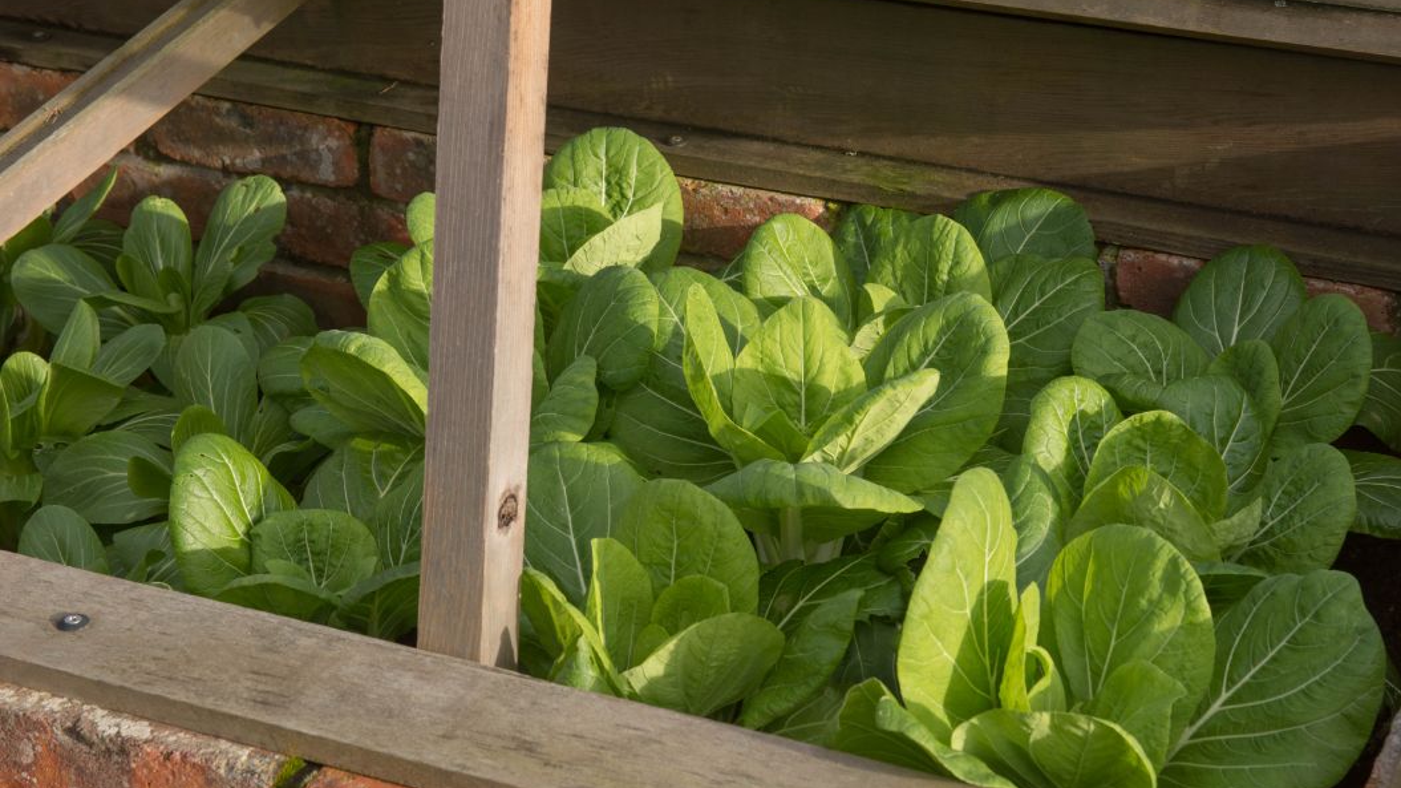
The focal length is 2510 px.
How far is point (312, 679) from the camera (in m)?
1.906
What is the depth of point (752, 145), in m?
2.642
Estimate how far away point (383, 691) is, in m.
1.893
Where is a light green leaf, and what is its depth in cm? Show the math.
Location: (962, 610)
Endpoints: (939, 734), (987, 469)
Apparent span = sqrt((987 - 939)^2 + (734 - 469)^2) = 269 px
Real span ≈ 20.5 cm
Depth = focal length * real span / apparent span = 2510 * 20.5 / 269 = 191.3 cm
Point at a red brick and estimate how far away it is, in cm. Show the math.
Location: (260, 141)
Endpoints: (152, 129), (357, 156)
Apparent span = sqrt((357 - 152)^2 + (156 - 129)^2) = 207 px
Real span ≈ 23.4 cm
Depth = focal length * real span / apparent span = 2510 * 23.4 / 207 = 283.7 cm
